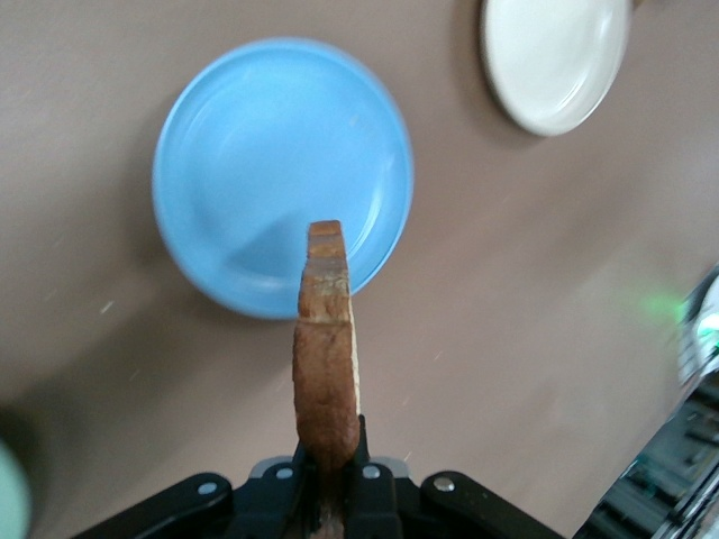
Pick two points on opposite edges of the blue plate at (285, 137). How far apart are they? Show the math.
Real size: about 20.0 cm
Opposite edges: (159, 226), (403, 125)
Size in the image = sqrt((403 - 159)^2 + (226 - 125)^2) = 264 px
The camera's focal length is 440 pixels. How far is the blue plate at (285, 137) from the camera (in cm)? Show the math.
Depth = focal length * real size / size in the image = 440 * 20.0 / 264 = 33.3 cm
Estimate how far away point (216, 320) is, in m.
0.34
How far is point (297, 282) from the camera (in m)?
0.35
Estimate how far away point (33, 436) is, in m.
0.30
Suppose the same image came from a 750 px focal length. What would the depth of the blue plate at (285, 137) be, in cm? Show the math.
Depth = focal length * real size / size in the image = 750 * 20.0 / 264 = 56.8 cm
